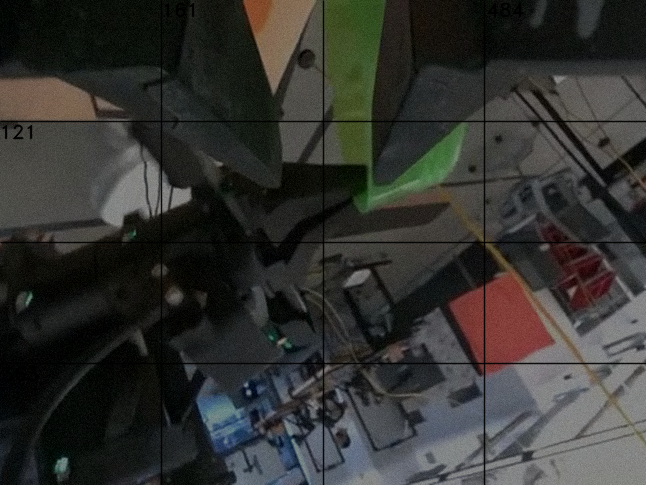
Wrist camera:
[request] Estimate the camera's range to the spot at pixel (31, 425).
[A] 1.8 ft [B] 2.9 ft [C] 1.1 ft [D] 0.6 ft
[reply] [D]
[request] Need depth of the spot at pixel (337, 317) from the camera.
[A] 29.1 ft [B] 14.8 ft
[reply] [B]
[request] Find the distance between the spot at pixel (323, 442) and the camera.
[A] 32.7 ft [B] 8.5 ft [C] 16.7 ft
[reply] [C]
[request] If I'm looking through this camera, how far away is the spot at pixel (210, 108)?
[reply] 0.2 ft
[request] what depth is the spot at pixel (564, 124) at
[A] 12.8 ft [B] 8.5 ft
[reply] [B]
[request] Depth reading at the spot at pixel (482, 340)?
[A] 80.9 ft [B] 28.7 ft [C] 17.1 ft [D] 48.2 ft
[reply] [C]
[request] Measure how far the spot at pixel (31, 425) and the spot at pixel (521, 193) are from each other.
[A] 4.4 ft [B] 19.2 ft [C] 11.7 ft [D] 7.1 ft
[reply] [C]
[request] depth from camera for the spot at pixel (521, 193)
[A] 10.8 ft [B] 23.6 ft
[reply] [A]
